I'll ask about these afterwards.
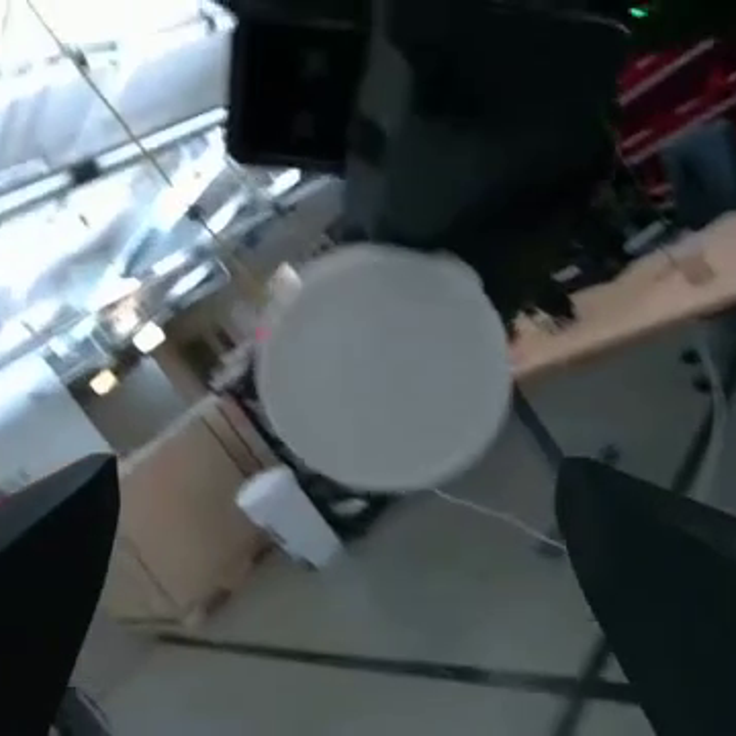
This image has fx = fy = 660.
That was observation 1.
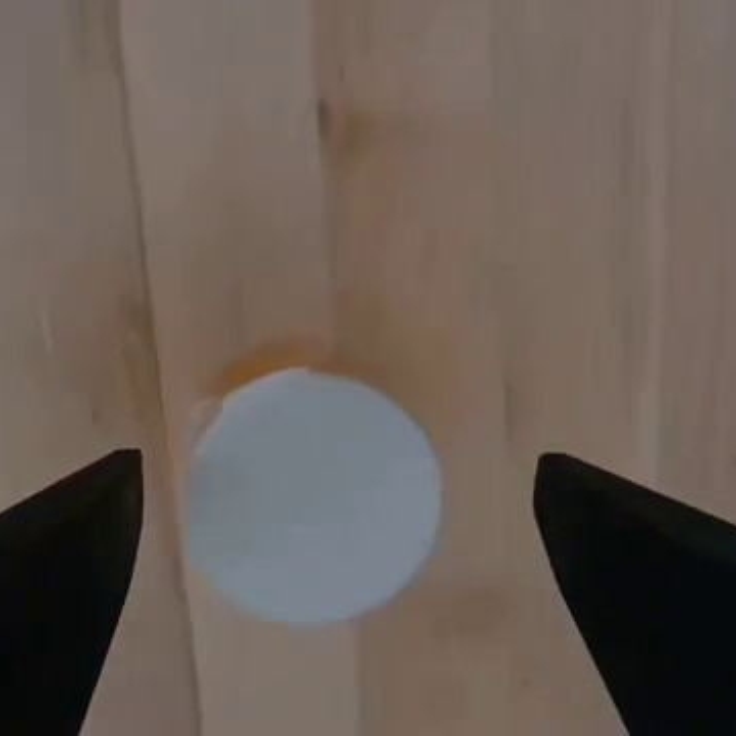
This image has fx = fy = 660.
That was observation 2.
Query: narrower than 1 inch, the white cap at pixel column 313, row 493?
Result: no
